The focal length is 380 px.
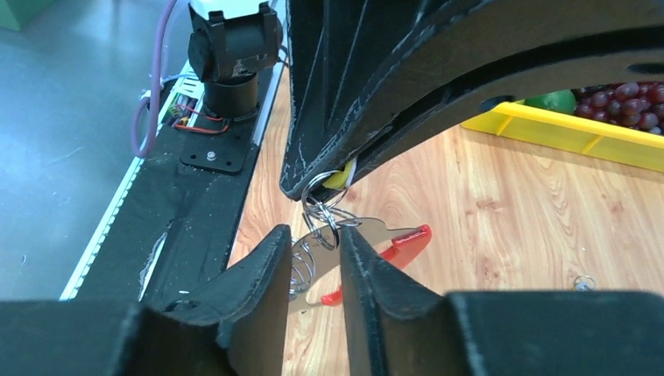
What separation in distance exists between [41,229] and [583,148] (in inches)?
25.91

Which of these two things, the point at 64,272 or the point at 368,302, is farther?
the point at 64,272

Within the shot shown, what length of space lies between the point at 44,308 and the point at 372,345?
0.052m

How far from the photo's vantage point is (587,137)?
50.8 cm

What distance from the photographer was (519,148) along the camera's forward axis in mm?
530

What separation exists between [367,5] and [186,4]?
59.2 centimetres

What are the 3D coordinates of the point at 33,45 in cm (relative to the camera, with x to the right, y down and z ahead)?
(-39.6, -19.0, 48.1)

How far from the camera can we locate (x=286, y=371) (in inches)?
12.54

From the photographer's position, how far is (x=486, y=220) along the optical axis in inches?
17.65

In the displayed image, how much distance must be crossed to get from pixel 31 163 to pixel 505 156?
22.42 inches

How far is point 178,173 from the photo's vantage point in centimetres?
40.8

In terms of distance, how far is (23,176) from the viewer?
1.228 feet

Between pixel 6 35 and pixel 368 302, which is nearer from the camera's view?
pixel 368 302

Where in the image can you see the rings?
(323, 230)

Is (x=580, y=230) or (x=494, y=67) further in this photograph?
(x=580, y=230)

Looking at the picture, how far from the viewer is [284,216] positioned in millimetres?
405

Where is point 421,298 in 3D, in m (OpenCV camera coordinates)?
(0.018, 0.023, 0.078)

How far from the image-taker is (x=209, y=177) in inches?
16.27
